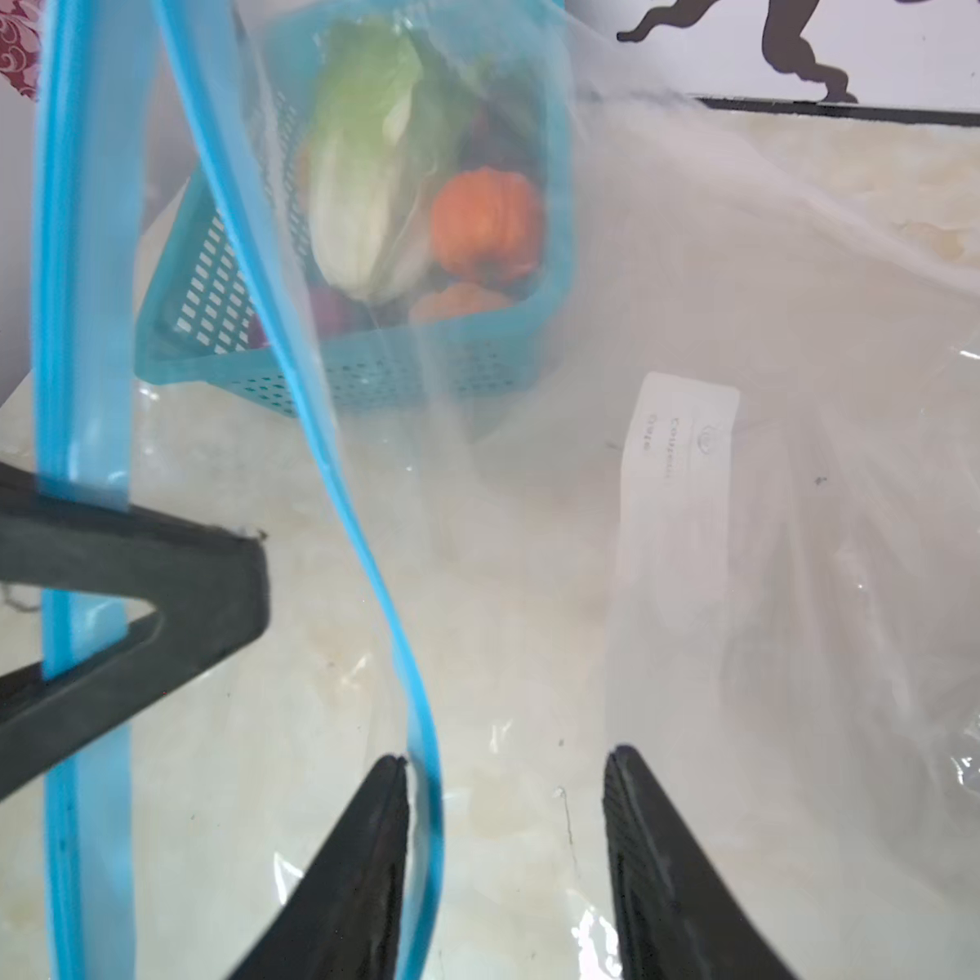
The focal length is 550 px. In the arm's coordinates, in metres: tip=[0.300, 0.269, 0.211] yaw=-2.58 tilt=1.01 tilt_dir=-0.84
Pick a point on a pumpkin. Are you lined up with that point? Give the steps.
Pumpkin: at (485, 219)
Where the gripper would land if it went straight down: (604, 793)
Offset right in the image ≈ -0.037 m
Offset up in the image ≈ 0.296 m
Image right, in the arm's axes = (cos(yaw), sin(yaw)) = (cos(-2.58), sin(-2.58)) = (-0.846, -0.533)
Image up, in the arm's axes = (-sin(yaw), cos(yaw)) = (0.533, -0.846)
Move = offset right * image right + offset up * image up = -0.037 * (-0.846, -0.533) + 0.296 * (0.533, -0.846) = (0.189, -0.231) m
Goal = tip + move = (0.300, 0.269) + (0.189, -0.231) = (0.489, 0.038) m
Length of the move = sqrt(0.189^2 + (-0.231)^2) = 0.298 m
Lined up (within 0.02 m)? 0.298 >= 0.02, so no
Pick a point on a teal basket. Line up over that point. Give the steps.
Teal basket: at (207, 287)
Where the gripper would land if it went straight down: (604, 793)
Offset right in the image ≈ -0.224 m
Offset up in the image ≈ 0.275 m
Image right, in the arm's axes = (cos(yaw), sin(yaw)) = (cos(-2.58), sin(-2.58)) = (-0.846, -0.533)
Image up, in the arm's axes = (-sin(yaw), cos(yaw)) = (0.533, -0.846)
Move = offset right * image right + offset up * image up = -0.224 * (-0.846, -0.533) + 0.275 * (0.533, -0.846) = (0.336, -0.113) m
Goal = tip + move = (0.300, 0.269) + (0.336, -0.113) = (0.636, 0.156) m
Length of the move = sqrt(0.336^2 + (-0.113)^2) = 0.354 m
Already lined up (within 0.02 m)? 0.354 >= 0.02, so no
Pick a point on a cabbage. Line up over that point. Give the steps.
Cabbage: at (392, 100)
Where the gripper would land if it went straight down: (604, 793)
Offset right in the image ≈ -0.091 m
Offset up in the image ≈ 0.379 m
Image right, in the arm's axes = (cos(yaw), sin(yaw)) = (cos(-2.58), sin(-2.58)) = (-0.846, -0.533)
Image up, in the arm's axes = (-sin(yaw), cos(yaw)) = (0.533, -0.846)
Move = offset right * image right + offset up * image up = -0.091 * (-0.846, -0.533) + 0.379 * (0.533, -0.846) = (0.279, -0.272) m
Goal = tip + move = (0.300, 0.269) + (0.279, -0.272) = (0.579, -0.003) m
Length of the move = sqrt(0.279^2 + (-0.272)^2) = 0.390 m
Already lined up (within 0.02 m)? 0.390 >= 0.02, so no
